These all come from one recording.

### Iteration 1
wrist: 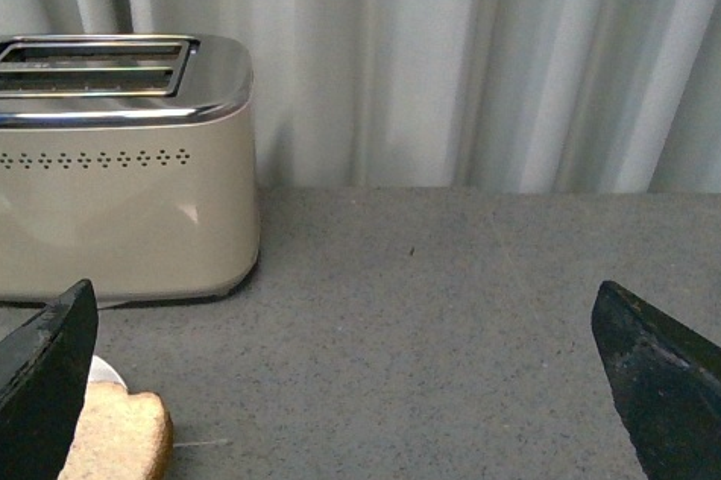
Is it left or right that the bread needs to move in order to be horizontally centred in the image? Right.

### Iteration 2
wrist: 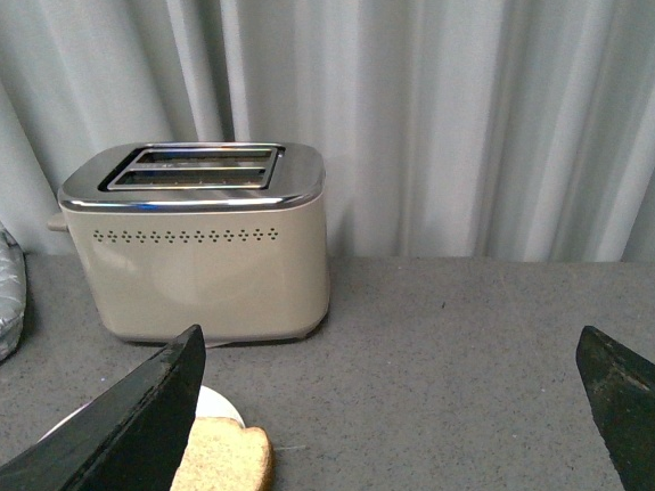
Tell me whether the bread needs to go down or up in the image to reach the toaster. Up.
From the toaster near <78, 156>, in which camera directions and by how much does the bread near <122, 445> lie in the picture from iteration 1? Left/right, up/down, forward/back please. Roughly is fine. 4 cm right, 17 cm down, 6 cm back.
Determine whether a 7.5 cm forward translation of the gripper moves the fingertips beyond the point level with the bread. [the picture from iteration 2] No.
